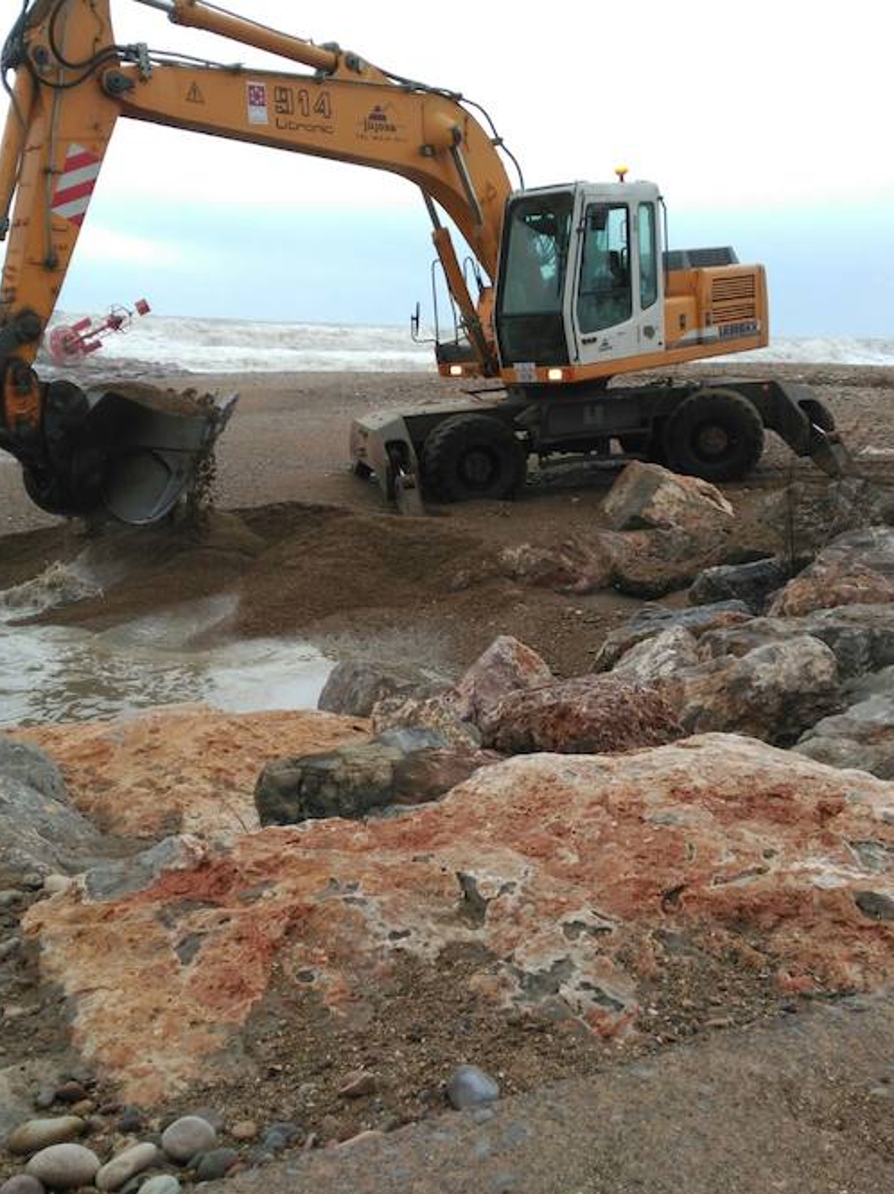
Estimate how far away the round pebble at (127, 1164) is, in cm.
214.3
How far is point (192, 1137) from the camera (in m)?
2.195
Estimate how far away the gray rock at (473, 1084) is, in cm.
229.7
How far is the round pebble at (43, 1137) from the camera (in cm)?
222.9
